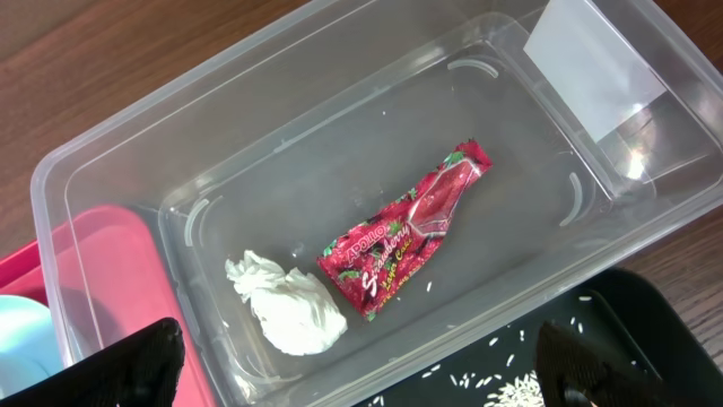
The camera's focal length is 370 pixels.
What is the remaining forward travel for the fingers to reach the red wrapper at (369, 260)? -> about 13.7 cm
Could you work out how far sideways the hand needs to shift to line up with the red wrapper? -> right by 0.7 cm
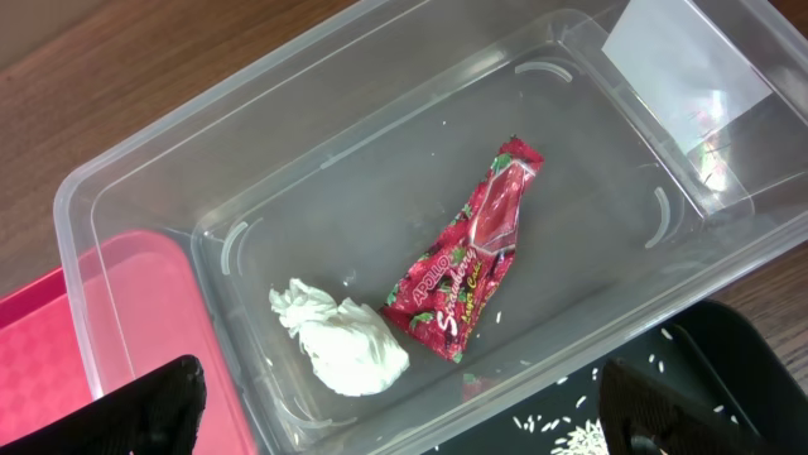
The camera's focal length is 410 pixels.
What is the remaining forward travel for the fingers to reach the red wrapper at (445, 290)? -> about 13.3 cm
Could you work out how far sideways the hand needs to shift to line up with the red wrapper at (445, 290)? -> right by 2.6 cm
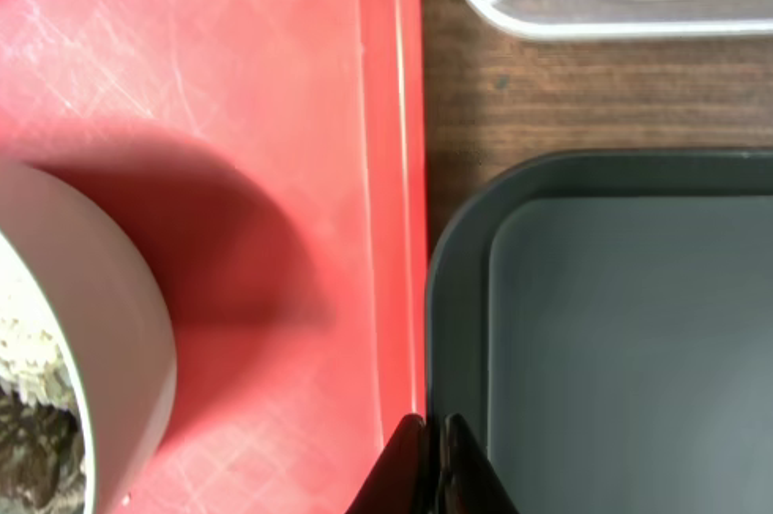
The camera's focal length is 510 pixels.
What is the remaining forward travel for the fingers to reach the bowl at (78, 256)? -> about 1.6 cm
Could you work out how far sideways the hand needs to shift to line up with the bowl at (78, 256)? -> left by 6.9 cm
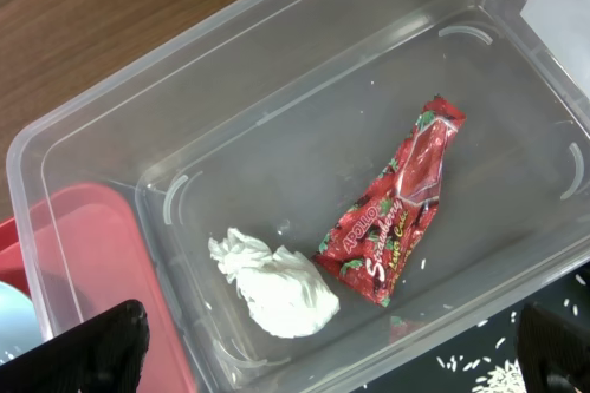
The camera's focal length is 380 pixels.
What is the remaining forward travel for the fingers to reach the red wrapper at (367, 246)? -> about 13.1 cm
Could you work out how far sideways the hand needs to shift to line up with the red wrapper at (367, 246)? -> right by 2.2 cm
